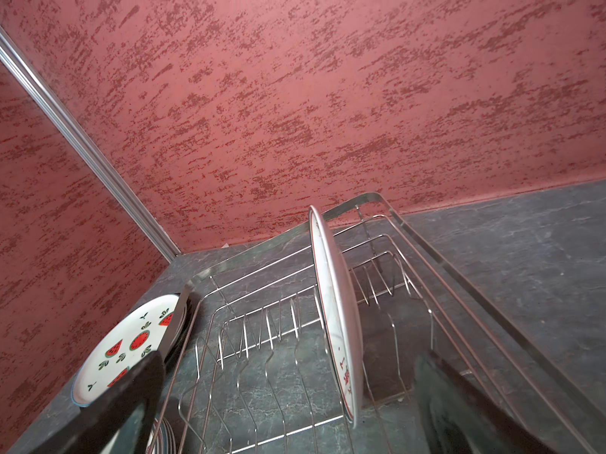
the grey bench seen at (556, 243) distance from viewpoint (cm): 31.5
point-to-point distance pixel (430, 128)–the grey bench seen at (556, 243) (cm): 20.1
pixel (77, 97) distance from lens (cm): 55.5
